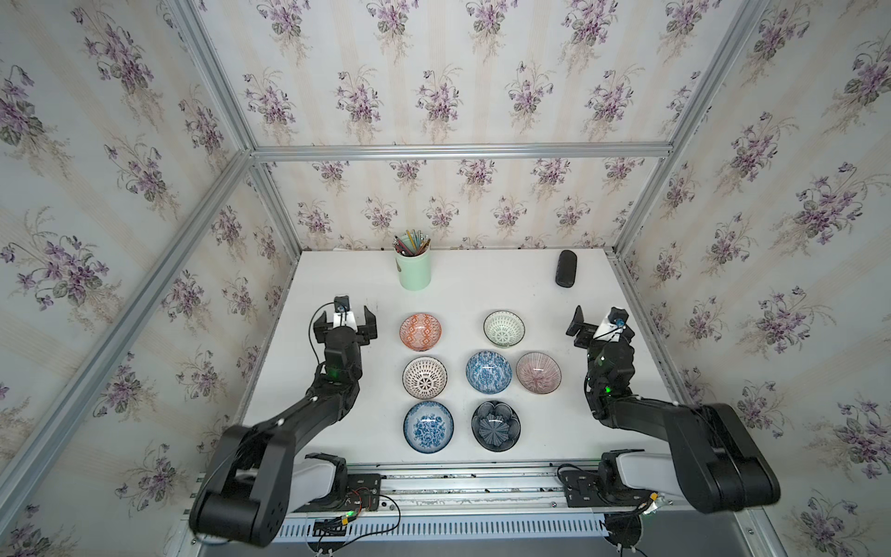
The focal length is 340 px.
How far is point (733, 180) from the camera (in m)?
0.809
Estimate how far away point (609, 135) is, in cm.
96.5
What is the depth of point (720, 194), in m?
0.844
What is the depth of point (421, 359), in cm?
90.7
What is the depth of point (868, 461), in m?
0.559
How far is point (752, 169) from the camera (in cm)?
76.3
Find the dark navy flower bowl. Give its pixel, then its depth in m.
(496, 427), 0.826 m
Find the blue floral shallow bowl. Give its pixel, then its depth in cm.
(429, 427), 83.3 cm
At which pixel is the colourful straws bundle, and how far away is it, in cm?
(413, 243), 107.2 cm
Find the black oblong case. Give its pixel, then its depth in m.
(567, 262), 1.183 m
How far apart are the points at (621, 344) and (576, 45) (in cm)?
69.4
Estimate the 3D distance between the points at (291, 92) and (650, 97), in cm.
92.6
